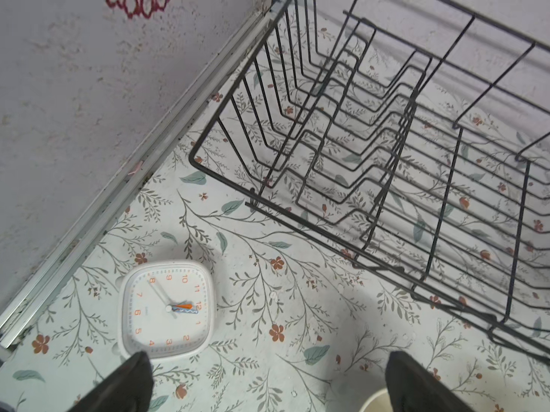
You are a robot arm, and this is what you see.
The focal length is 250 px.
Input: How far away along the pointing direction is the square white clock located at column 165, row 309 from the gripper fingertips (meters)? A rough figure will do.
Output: 0.12 meters
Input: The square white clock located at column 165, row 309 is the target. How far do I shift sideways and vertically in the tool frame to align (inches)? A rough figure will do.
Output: 4 inches to the left, then 4 inches down
